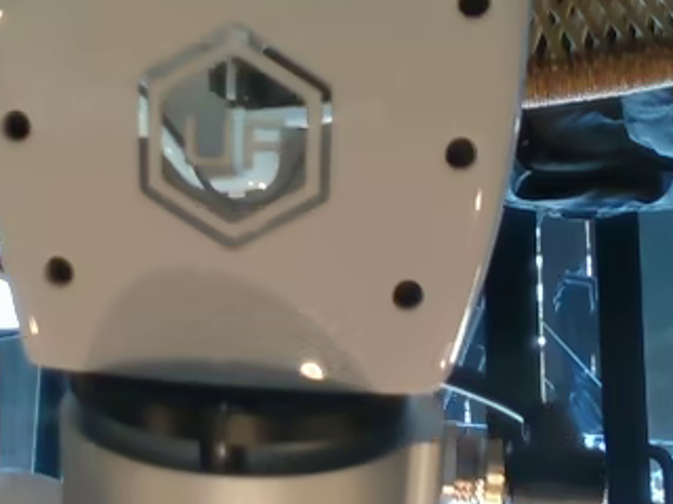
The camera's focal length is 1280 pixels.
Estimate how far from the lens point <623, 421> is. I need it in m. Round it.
2.34 m
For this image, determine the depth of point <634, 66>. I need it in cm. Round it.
132 cm
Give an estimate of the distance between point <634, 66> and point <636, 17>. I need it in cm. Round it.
8 cm
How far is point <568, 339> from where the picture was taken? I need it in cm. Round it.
297 cm
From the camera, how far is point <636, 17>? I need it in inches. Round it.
54 in
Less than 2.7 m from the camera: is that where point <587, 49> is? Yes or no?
yes
